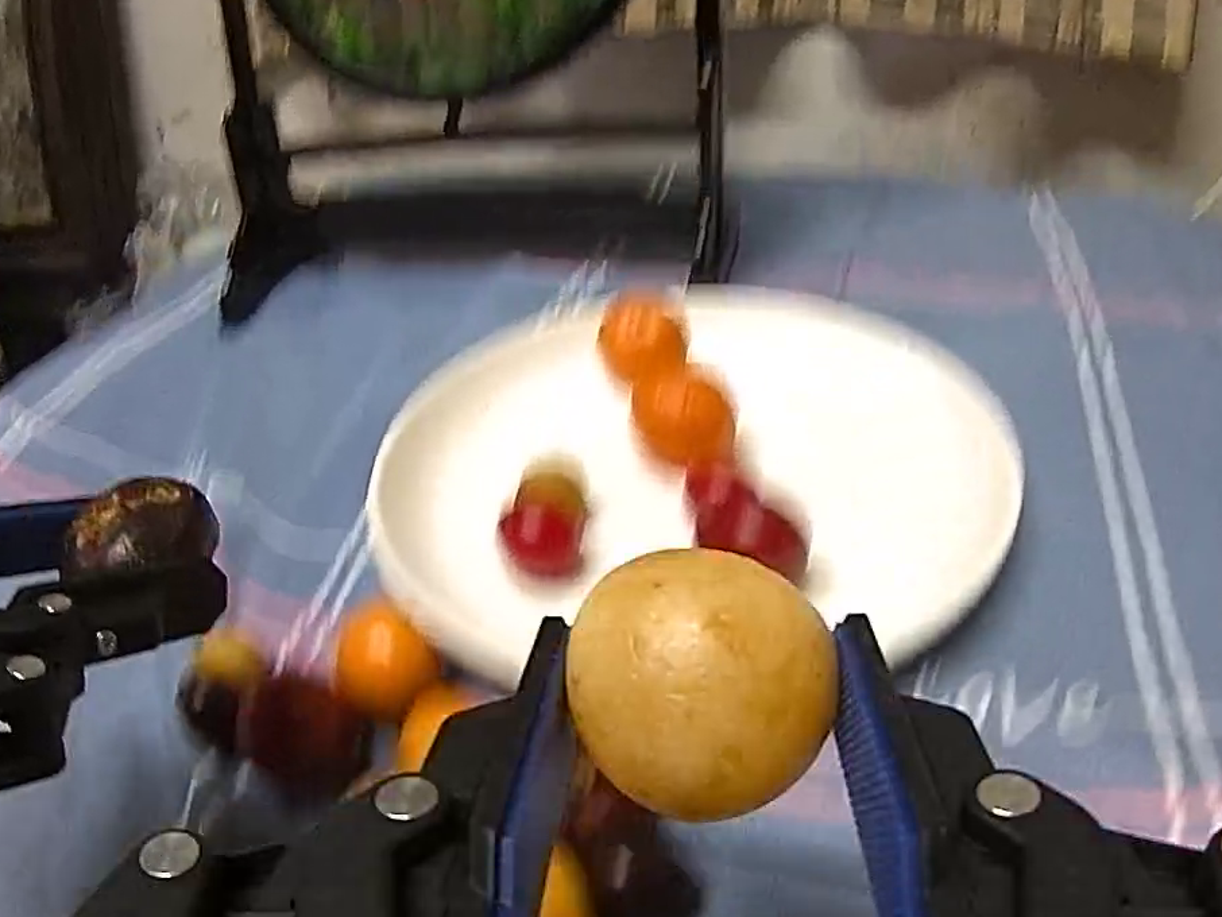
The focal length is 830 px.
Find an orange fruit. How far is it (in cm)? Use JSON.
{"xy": [680, 410], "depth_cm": 33.3}
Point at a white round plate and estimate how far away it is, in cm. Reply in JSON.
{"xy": [867, 429], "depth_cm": 36.5}
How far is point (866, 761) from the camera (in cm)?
9.2
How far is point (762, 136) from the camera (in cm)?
111.3
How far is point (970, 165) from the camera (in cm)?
106.2
